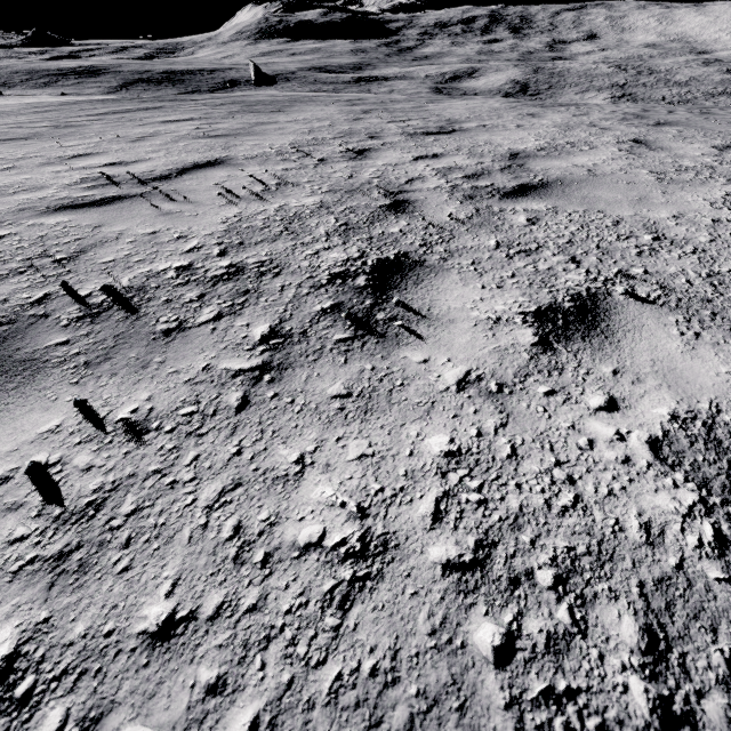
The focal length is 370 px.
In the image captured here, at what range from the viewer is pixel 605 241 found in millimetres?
2551

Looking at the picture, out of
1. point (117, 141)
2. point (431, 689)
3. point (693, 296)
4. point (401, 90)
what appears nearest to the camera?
point (431, 689)

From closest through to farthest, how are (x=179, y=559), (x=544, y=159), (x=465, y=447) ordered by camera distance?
(x=179, y=559) → (x=465, y=447) → (x=544, y=159)

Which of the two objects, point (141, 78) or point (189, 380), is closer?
point (189, 380)

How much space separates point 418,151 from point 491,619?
19.1 ft

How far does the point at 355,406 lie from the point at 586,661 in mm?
936

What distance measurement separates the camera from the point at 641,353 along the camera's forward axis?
5.23 ft

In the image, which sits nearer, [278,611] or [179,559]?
[278,611]

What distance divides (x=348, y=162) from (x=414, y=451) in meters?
4.61

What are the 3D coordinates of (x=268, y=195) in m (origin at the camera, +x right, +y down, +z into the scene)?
(-0.95, -1.66, 3.58)

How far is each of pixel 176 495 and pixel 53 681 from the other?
45 centimetres

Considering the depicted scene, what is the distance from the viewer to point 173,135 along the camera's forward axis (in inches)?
267

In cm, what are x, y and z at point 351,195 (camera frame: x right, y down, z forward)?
(-14, -164, 353)

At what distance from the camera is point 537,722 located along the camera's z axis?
2.37 feet

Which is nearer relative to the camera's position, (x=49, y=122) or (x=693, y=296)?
(x=693, y=296)

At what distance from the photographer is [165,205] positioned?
134 inches

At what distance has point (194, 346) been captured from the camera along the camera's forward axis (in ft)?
5.69

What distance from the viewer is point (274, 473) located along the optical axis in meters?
1.18

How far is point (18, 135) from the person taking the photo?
709cm

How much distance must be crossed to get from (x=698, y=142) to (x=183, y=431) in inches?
305

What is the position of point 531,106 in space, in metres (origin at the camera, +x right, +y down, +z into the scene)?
(4.59, -7.14, 10.09)

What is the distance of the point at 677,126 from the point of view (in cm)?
661

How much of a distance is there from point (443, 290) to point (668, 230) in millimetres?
1976
